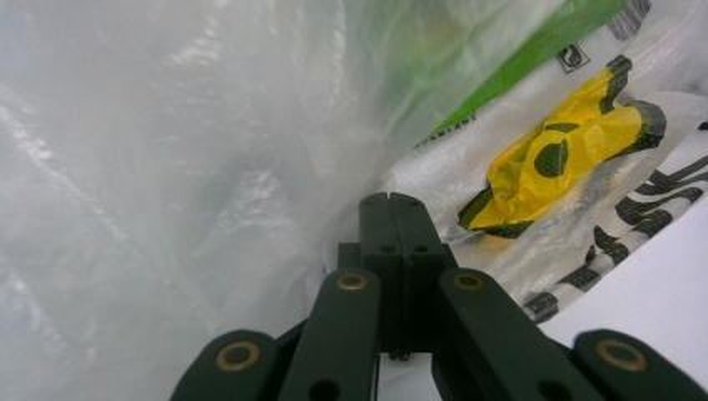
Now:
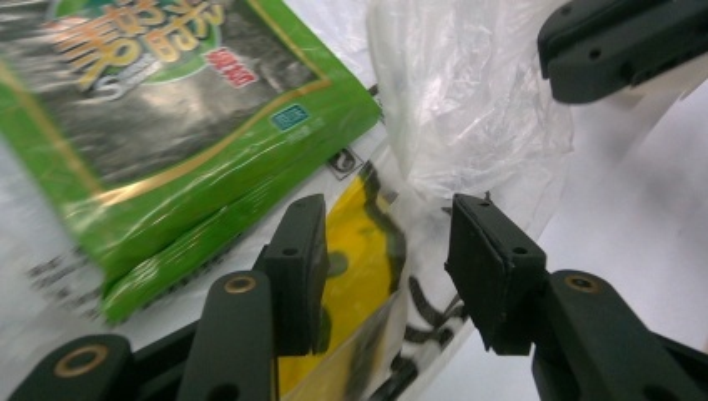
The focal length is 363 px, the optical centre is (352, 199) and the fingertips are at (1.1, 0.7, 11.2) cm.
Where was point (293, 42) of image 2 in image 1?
out of view
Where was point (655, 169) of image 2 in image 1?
out of view
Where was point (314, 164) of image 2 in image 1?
[543, 57]
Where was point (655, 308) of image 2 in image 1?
out of view
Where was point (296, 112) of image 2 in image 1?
out of view
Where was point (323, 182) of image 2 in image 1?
[551, 74]
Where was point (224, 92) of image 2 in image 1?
out of view
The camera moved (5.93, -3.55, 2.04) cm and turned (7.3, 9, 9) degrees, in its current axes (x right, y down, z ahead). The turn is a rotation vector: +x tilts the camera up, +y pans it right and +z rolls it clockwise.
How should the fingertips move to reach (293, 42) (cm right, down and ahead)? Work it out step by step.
Same point in image 1: out of view, so can't triangulate
Depth by eye: about 14.0 cm
Right of the camera = (x - centre x) * depth / focal length = (293 - 352) * 14.0 / 363 = -2.3 cm
Down from the camera = (y - centre y) * depth / focal length = (42 - 199) * 14.0 / 363 = -6.1 cm
From the fingertips = (right, down, depth) - fingertips = (-2.3, -6.1, 14.0) - (1.1, 0.7, 11.2) = (-3.4, -6.8, 2.8) cm
Between the fingers? no
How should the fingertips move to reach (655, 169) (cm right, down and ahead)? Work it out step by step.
Same point in image 1: out of view, so can't triangulate
Depth by eye: about 22.0 cm
Right of the camera: about 18.6 cm
Down from the camera: about -1.9 cm
From the fingertips = (right, down, depth) - fingertips = (18.6, -1.9, 22.0) - (1.1, 0.7, 11.2) = (17.5, -2.6, 10.8) cm
Between the fingers? no
